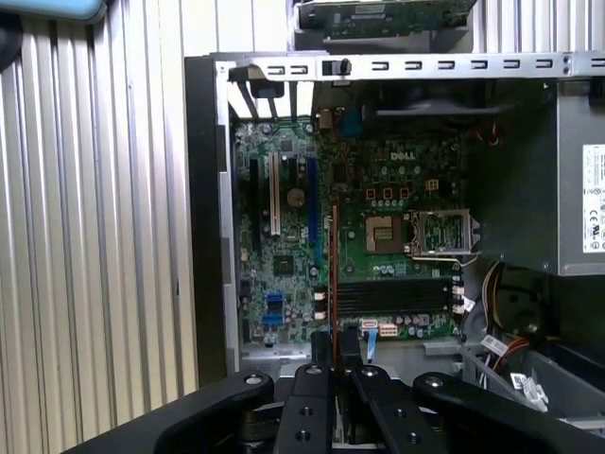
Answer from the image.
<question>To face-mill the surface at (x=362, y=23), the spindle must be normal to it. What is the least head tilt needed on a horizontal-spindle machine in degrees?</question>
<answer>0</answer>
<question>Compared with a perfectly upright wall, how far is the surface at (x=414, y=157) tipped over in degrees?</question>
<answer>89</answer>
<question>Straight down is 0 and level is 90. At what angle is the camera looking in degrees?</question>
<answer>2</answer>
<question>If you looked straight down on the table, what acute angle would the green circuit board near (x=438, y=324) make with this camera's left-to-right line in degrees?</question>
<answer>0</answer>
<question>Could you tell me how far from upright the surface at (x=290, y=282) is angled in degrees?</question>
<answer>87</answer>
